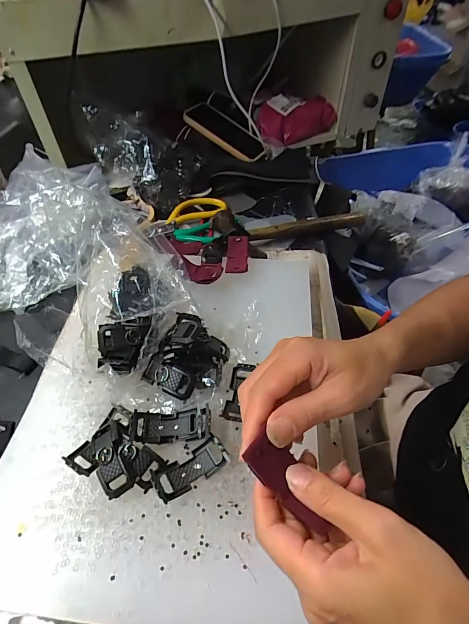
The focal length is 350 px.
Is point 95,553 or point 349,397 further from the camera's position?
point 95,553

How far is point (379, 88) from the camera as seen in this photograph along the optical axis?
71.5 cm

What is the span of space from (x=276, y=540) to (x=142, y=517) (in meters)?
0.118

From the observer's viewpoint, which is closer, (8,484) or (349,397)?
(349,397)

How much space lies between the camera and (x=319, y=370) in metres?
0.226

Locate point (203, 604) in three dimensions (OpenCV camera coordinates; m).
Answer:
(-0.020, 0.188, 0.226)

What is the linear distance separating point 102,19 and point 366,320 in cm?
55.0

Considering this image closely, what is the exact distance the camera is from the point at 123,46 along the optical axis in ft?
1.618

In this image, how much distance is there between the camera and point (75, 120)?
1.831 ft

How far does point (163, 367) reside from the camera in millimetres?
316

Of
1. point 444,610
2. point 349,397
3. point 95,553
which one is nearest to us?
point 444,610

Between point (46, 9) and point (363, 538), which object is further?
point (46, 9)

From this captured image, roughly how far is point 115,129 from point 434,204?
2.197ft

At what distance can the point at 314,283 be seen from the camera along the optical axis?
1.457ft

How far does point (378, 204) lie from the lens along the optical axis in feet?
2.864

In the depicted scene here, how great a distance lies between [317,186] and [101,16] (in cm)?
41.7

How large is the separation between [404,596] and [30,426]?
0.972 ft

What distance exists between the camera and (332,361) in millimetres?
225

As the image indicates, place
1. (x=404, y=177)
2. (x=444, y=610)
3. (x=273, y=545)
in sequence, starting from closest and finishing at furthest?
(x=444, y=610), (x=273, y=545), (x=404, y=177)

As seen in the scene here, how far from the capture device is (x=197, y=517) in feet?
0.847

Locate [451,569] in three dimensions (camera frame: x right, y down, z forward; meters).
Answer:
(0.102, 0.121, 0.165)

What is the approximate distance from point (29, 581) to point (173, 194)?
1.710 ft

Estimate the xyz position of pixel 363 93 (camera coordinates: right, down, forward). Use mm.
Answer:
(260, -442, 711)
